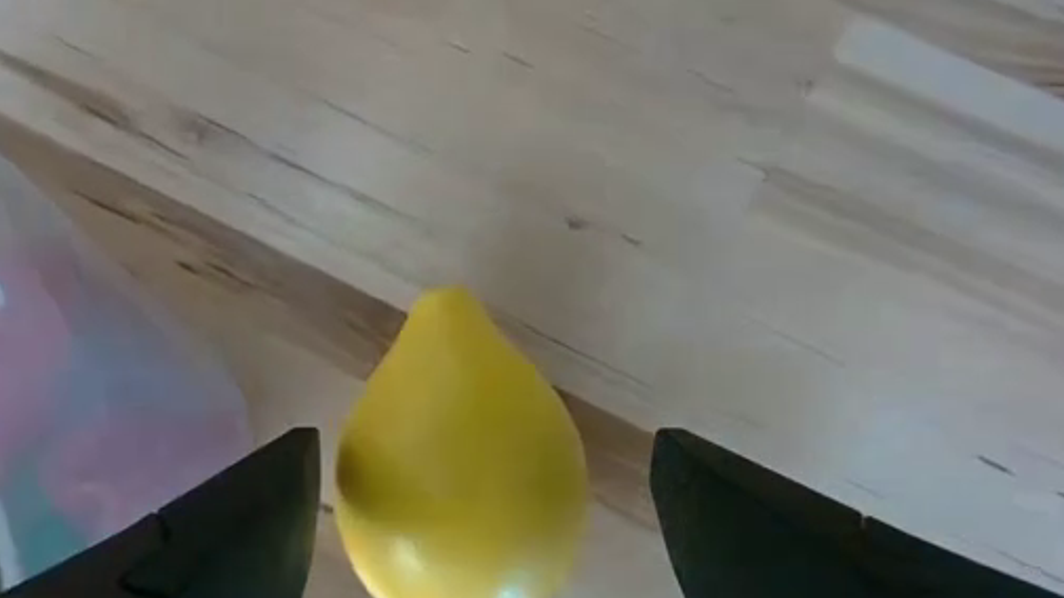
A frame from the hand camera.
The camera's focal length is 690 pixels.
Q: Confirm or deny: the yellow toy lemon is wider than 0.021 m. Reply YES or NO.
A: YES
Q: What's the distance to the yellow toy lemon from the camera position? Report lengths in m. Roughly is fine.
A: Its depth is about 0.10 m.
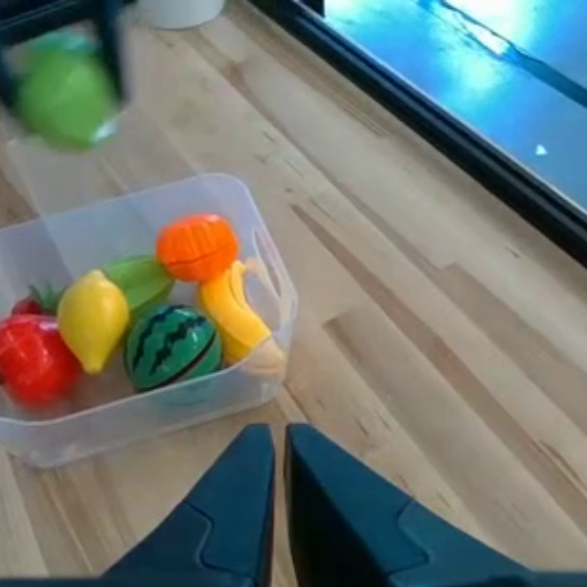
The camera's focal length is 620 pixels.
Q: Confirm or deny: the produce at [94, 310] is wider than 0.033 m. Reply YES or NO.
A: YES
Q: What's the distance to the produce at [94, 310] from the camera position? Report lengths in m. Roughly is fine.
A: Its depth is about 0.37 m.
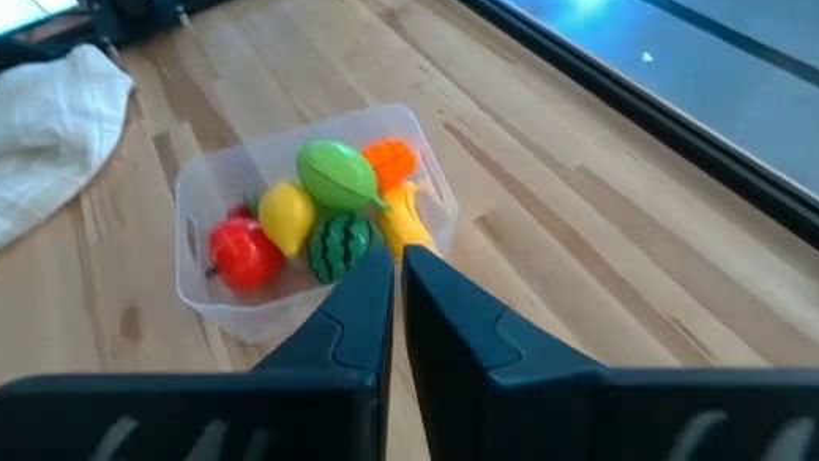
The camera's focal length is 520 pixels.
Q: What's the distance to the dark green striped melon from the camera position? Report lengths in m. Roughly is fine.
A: Its depth is about 0.38 m.
